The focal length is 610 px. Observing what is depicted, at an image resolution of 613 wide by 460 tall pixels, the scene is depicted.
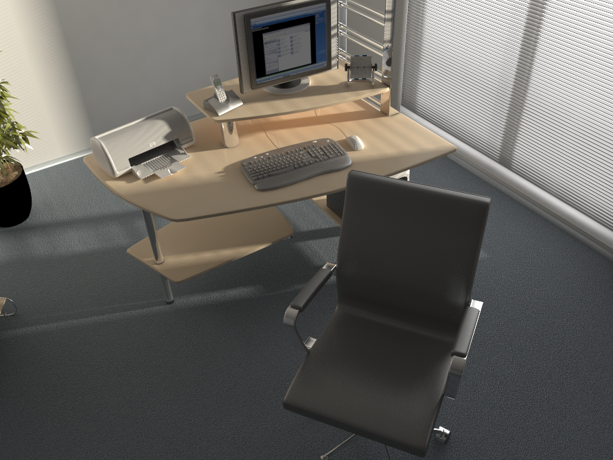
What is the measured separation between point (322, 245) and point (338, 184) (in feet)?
2.84

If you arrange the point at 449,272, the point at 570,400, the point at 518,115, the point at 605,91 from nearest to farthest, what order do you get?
1. the point at 449,272
2. the point at 570,400
3. the point at 605,91
4. the point at 518,115

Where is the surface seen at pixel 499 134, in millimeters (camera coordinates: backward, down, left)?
(-3739, -584, -1177)

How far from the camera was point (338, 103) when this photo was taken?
2.87 meters

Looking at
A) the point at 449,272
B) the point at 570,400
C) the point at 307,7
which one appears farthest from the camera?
the point at 307,7

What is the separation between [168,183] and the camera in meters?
2.66

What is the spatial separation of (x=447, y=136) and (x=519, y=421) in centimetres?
221

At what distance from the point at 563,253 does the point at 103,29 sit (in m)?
3.11

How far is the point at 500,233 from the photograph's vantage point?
3.46m

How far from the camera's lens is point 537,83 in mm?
3365

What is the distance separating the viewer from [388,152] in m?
2.79

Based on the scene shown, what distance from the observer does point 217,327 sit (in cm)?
298

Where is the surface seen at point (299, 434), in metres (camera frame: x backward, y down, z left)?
(-2.50, 0.85, 0.03)

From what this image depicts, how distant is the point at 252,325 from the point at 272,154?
2.78 ft

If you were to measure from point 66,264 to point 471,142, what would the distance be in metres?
2.60

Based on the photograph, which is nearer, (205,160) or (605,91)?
(205,160)

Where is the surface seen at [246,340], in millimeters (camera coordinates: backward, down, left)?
(-2903, 531, 286)

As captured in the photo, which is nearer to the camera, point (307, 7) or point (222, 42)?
point (307, 7)

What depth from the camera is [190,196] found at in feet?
8.47

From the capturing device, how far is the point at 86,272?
3321 millimetres

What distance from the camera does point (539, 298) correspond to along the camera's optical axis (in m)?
3.05

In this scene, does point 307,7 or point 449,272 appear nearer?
point 449,272

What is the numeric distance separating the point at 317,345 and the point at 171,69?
2.82 meters
